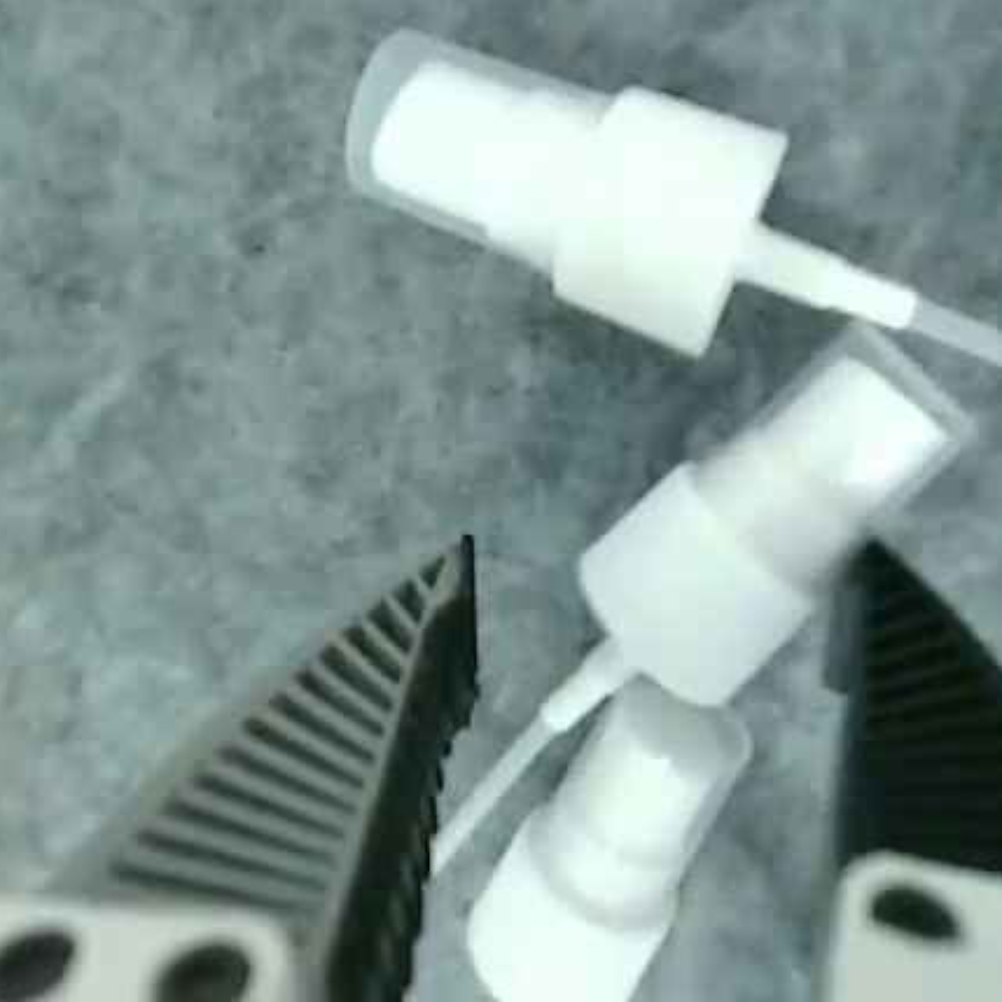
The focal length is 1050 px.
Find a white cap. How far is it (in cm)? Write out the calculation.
Location: (573, 914)
Edge pixels: (538, 811), (675, 892)
Size in the image = √((675 - 538)² + (892 - 811)²) = 159 px
True size ≈ 1.9 cm
Depth = focal length × true size / size in the image = 1050 × 1.9 / 159 = 12.5 cm
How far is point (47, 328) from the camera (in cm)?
13.6
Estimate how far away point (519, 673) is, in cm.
13.8
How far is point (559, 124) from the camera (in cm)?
10.6
